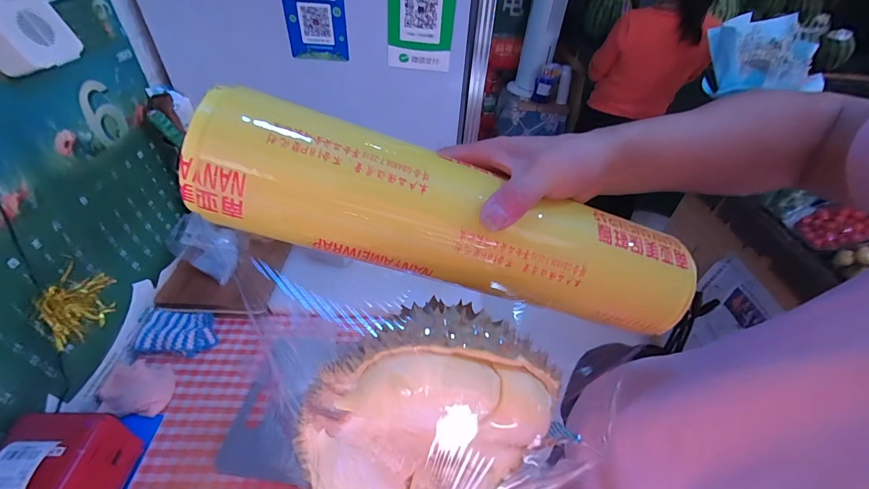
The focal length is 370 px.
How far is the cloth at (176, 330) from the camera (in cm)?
70.5
